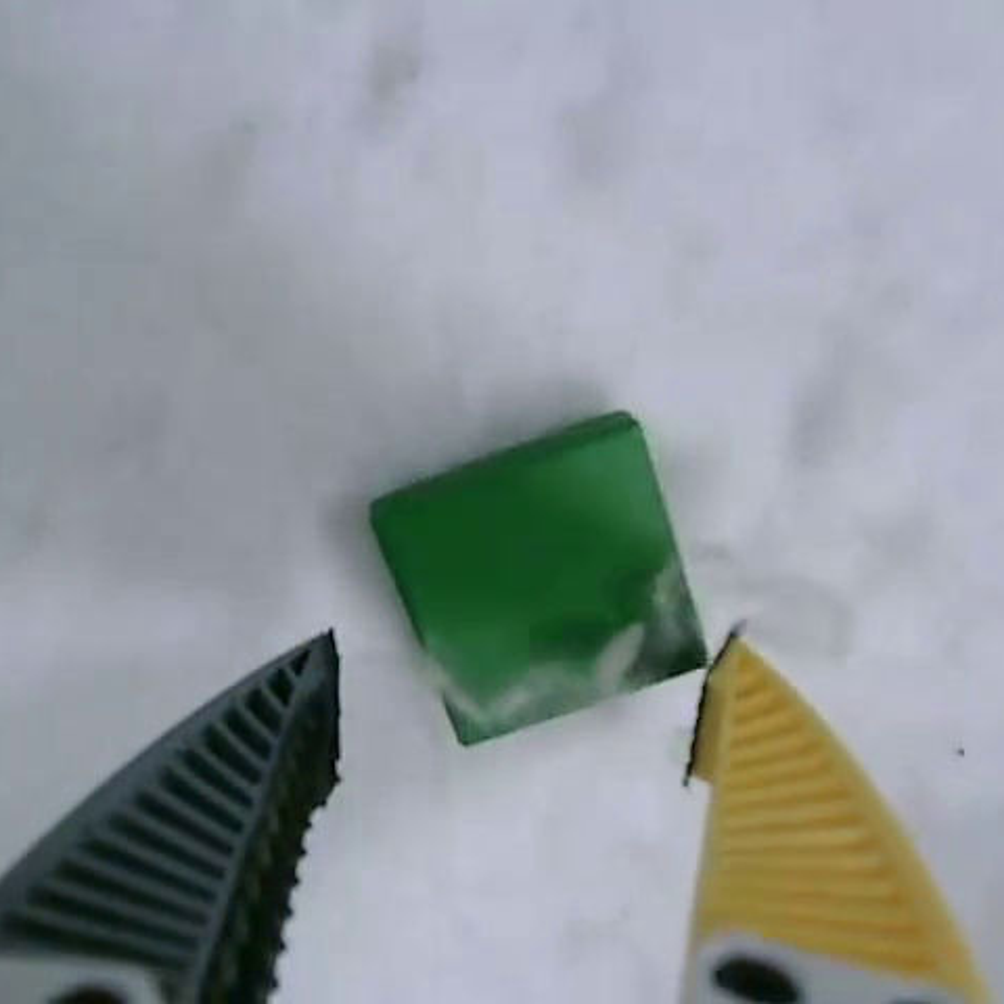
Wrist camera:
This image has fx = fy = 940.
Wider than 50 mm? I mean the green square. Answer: no
